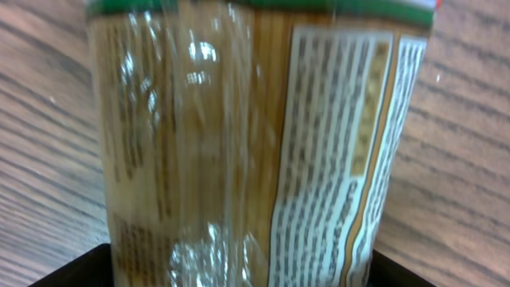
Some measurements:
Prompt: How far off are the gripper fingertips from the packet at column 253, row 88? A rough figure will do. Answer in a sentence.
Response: Distance is 0.06 meters.

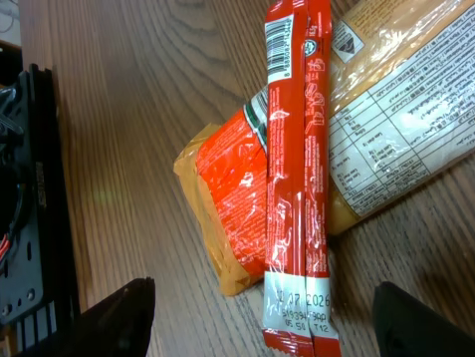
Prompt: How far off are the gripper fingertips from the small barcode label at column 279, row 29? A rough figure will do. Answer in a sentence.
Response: Distance is 0.11 meters.

